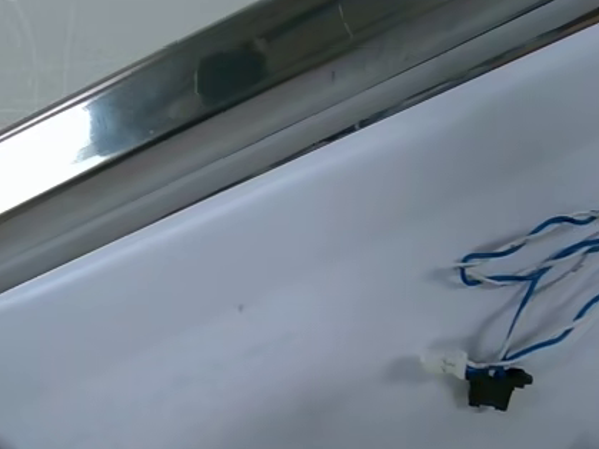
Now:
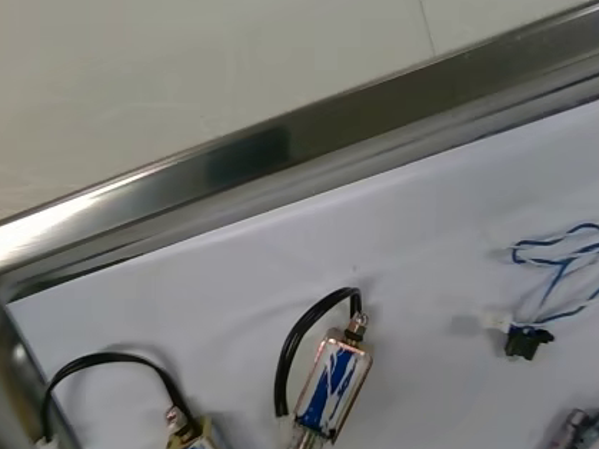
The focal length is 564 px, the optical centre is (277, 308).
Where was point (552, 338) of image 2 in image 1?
[530, 379]
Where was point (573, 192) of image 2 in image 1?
[537, 173]
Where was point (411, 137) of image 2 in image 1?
[280, 119]
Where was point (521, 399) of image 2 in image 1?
out of view
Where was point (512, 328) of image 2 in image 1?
[470, 371]
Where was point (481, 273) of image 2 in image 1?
[419, 299]
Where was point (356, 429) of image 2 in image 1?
out of view
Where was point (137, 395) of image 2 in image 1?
out of view
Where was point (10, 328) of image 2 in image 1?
out of view
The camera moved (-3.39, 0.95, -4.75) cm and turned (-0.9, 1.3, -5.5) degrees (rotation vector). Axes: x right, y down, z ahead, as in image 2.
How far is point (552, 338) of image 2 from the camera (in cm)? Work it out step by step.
Same point in image 1: (530, 379)
Lens distortion: small
Without the rotation = (530, 379) rotated by (0.9, -1.3, 5.5) degrees = (507, 392)
Shift in y = 392 - 338 = 54 px
Pixels from centre = 392 - 308 = 84 px
Depth = (focal length * move down - pixels from centre * move ahead) / shift = (564 * 0.95 - 84 * (-4.75)) / 54 = (535.8 - (-399)) / 54 = 934.8 / 54 = 17.3 cm
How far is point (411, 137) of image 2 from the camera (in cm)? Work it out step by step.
Same point in image 1: (280, 119)
Lens distortion: small
Without the rotation = (280, 119) rotated by (0.9, -1.3, 5.5) degrees = (286, 110)
Shift in x = 286 - 411 = -125 px
Pixels from centre = 286 - 277 = 9 px
Depth = (focal length * move right - pixels from centre * move ahead) / shift = (564 * (-3.39) - 9 * (-4.75)) / (-125) = (-1911.96 - (-42.75)) / (-125) = -1869.21 / (-125) = 15.0 cm
